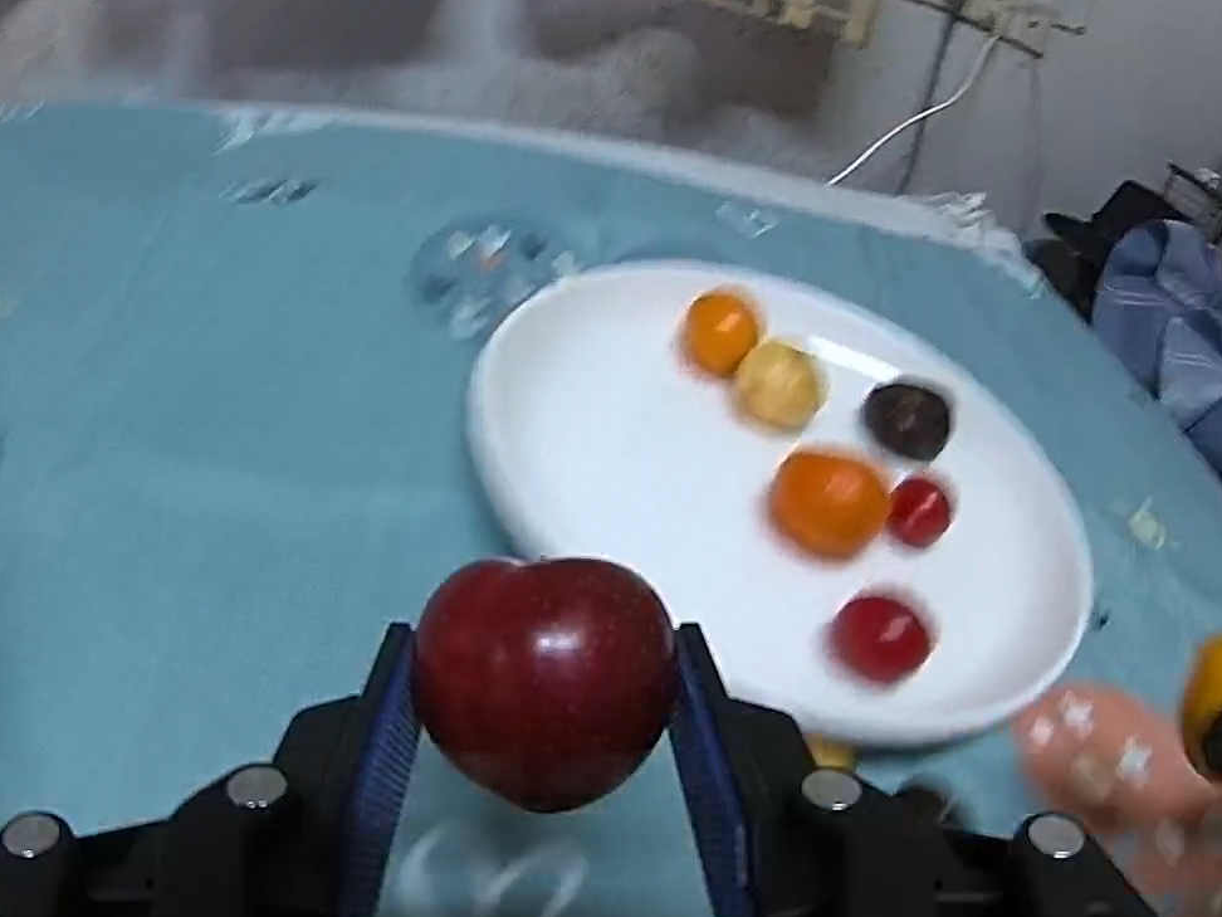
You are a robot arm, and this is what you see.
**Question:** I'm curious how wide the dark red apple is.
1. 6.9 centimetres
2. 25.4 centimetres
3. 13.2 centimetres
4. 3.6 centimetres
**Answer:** 4

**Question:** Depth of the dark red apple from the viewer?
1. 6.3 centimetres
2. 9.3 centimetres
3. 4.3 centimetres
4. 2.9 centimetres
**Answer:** 2

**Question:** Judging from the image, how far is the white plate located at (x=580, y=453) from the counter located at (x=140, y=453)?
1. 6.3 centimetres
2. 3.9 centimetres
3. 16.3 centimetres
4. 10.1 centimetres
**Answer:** 3

